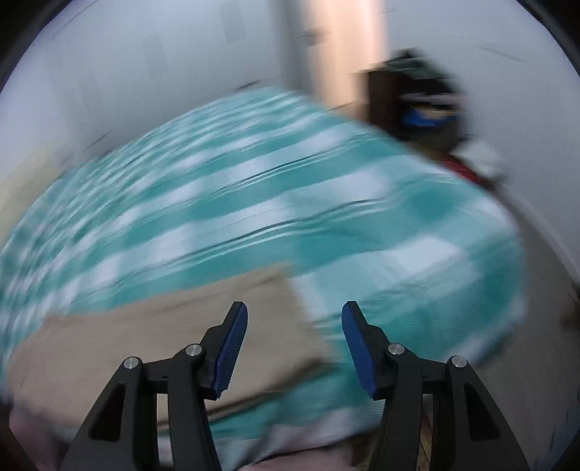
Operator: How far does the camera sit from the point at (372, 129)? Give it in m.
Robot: 0.441 m from the camera.
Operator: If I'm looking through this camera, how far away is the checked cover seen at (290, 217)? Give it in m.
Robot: I'd estimate 0.336 m.
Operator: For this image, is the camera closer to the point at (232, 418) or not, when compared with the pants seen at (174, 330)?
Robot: Yep
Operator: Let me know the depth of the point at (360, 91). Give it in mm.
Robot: It's roughly 1479 mm from the lens.
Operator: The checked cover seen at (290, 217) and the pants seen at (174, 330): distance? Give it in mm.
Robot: I'd say 226 mm.
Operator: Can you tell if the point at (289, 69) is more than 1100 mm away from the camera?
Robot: Yep
